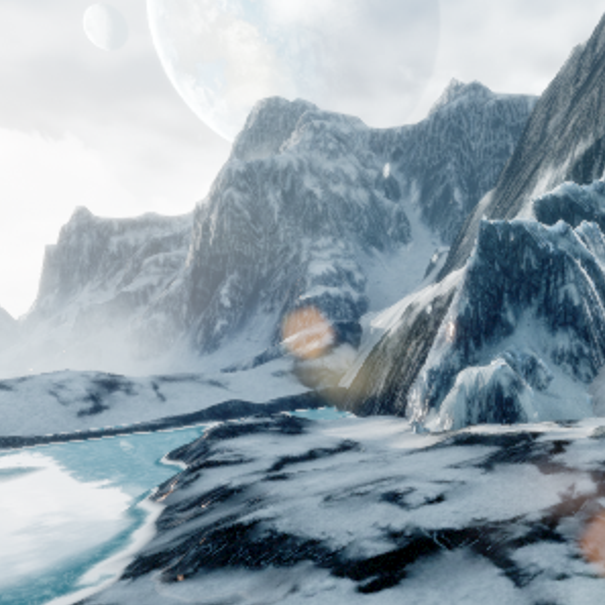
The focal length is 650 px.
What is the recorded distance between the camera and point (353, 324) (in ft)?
161

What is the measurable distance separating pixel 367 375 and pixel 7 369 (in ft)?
172

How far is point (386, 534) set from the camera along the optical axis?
870cm

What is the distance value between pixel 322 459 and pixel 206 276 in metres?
53.3

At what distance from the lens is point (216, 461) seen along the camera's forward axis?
17.8 metres

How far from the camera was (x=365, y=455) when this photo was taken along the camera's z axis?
18.2 metres

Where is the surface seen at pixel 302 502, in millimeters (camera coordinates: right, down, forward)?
(4, 3453, 11017)

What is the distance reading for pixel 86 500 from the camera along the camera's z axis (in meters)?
18.6

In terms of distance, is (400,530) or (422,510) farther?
(422,510)

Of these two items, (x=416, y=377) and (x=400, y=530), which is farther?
(x=416, y=377)

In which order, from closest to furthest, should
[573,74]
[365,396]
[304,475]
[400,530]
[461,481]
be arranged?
[400,530] → [461,481] → [304,475] → [365,396] → [573,74]

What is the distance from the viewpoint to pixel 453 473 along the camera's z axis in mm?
11331

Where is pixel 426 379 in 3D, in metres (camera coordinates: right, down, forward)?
(4.48, 2.81, 22.96)

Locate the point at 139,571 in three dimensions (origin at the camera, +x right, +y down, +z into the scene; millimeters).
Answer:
(-2499, 4230, 10282)

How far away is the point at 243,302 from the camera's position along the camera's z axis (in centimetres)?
6555

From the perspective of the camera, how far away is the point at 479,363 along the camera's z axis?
2240 centimetres

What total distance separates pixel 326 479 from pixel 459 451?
10.2ft

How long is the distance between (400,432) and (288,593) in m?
14.1

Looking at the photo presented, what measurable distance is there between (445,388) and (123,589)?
14.8 meters

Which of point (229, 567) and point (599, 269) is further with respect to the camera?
point (599, 269)

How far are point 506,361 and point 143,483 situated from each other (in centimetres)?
1190

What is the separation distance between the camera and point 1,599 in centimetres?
1091

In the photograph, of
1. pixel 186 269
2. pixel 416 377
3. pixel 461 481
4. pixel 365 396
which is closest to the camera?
pixel 461 481
